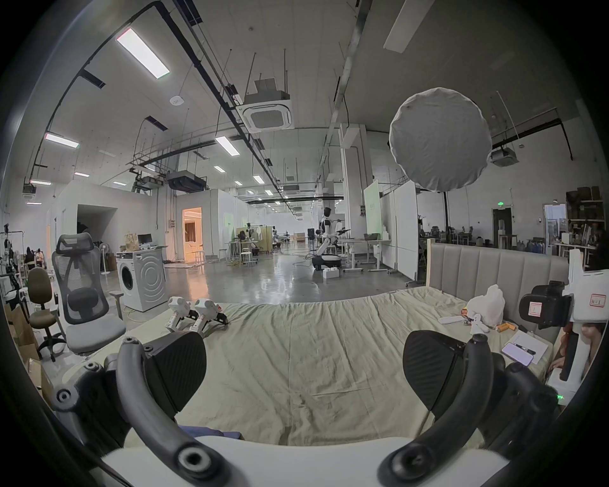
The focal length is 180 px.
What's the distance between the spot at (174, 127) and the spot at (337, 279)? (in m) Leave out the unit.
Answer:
7.31
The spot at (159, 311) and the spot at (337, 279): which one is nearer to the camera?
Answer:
spot at (159, 311)
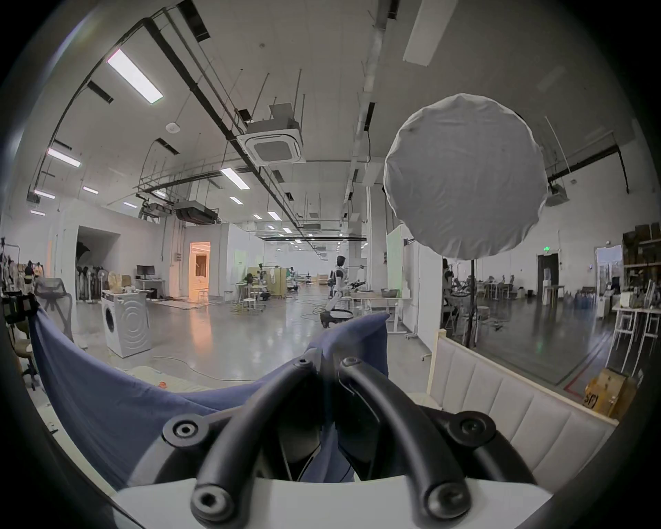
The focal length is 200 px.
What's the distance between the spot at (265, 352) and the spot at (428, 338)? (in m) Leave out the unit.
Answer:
2.51
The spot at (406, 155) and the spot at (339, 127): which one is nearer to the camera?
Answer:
spot at (406, 155)
